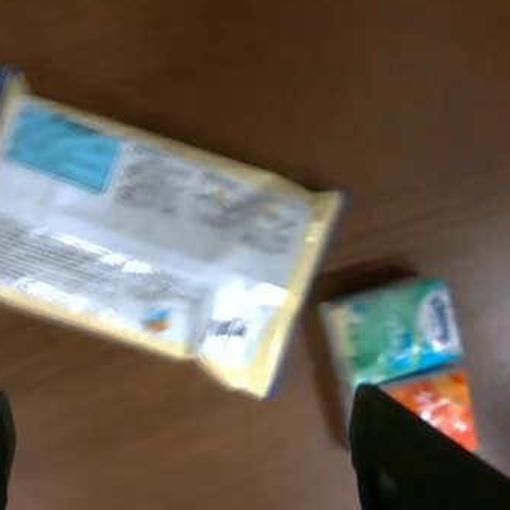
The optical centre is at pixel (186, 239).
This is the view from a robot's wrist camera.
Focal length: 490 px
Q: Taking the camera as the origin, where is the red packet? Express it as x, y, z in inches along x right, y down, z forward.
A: [6.0, 3.8, 11.8]
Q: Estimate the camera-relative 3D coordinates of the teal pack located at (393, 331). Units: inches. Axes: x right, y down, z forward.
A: [4.9, 2.2, 11.6]
